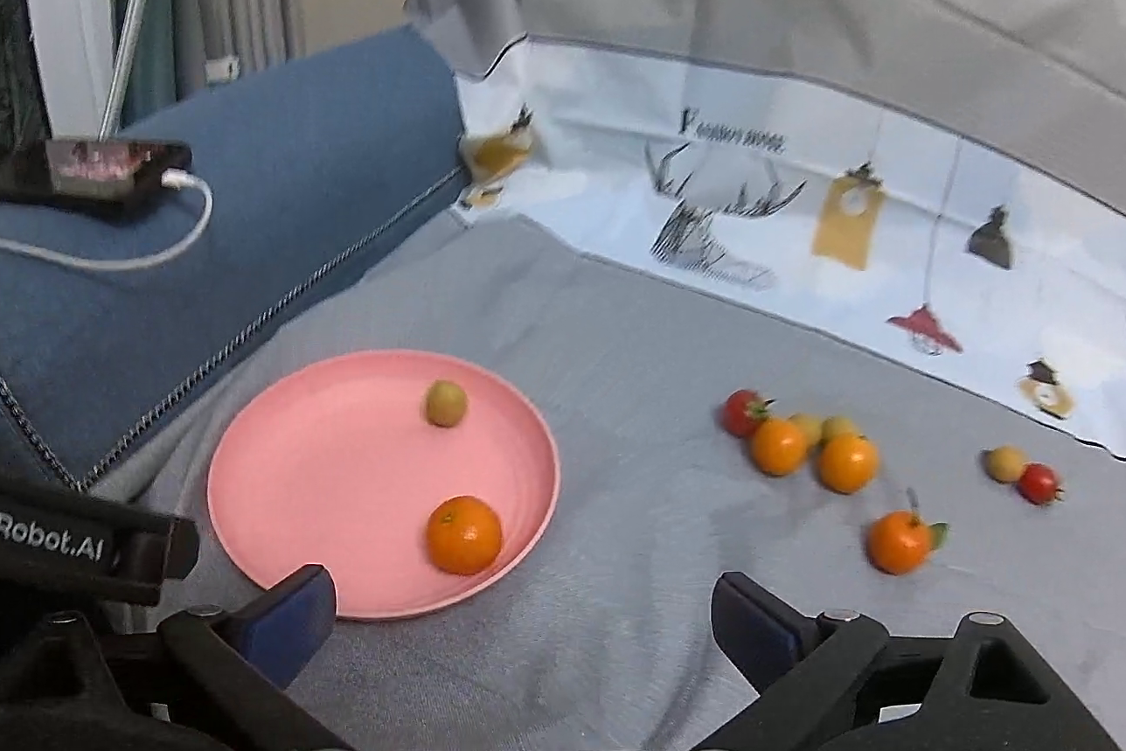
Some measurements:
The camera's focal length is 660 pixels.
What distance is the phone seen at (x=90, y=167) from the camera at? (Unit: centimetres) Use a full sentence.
The phone seen at (x=90, y=167) has a depth from the camera of 32.1 centimetres.

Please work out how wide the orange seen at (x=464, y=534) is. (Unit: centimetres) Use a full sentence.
The width across the orange seen at (x=464, y=534) works out to 3.9 centimetres.

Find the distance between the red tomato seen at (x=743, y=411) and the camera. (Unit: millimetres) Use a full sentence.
Measured from the camera, the red tomato seen at (x=743, y=411) is 421 millimetres away.

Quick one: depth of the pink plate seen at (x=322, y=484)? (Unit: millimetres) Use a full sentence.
The distance between the lens and the pink plate seen at (x=322, y=484) is 367 millimetres.

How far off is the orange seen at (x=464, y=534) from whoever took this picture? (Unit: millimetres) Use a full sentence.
The depth of the orange seen at (x=464, y=534) is 321 millimetres.

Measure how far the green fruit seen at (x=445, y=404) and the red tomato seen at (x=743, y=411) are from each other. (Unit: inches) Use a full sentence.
Measured point to point, the green fruit seen at (x=445, y=404) and the red tomato seen at (x=743, y=411) are 7.7 inches apart.

